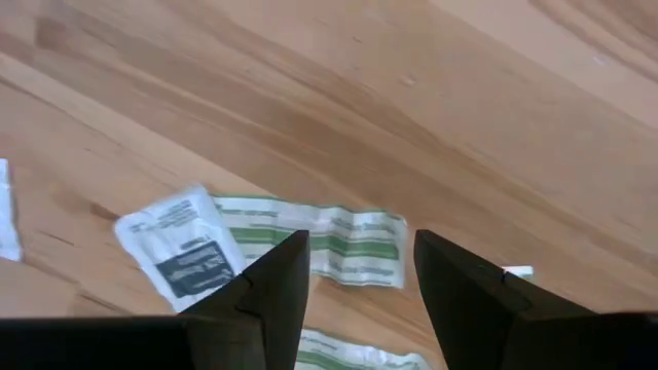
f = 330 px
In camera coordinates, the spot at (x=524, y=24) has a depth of 11.2cm.
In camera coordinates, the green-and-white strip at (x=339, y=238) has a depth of 14.1cm.
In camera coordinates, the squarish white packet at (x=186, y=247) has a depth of 14.9cm.
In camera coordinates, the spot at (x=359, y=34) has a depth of 11.8cm.
